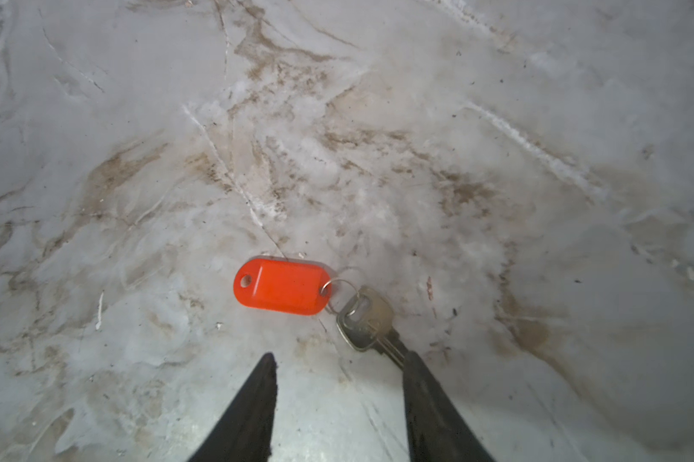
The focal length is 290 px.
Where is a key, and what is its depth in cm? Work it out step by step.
Pixel: (367, 314)
Edges: (361, 351), (393, 314)
Apparent size = sqrt((393 - 361)**2 + (351 - 314)**2) = 49 px
Real size ~ 2.2 cm
Distance = focal length * real size / apparent size = 290 * 2.2 / 49 = 13.0 cm
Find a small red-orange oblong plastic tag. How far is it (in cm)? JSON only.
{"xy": [276, 285], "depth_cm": 13.6}
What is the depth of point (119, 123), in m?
0.179
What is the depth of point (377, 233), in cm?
13.7
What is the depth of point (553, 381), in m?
0.114
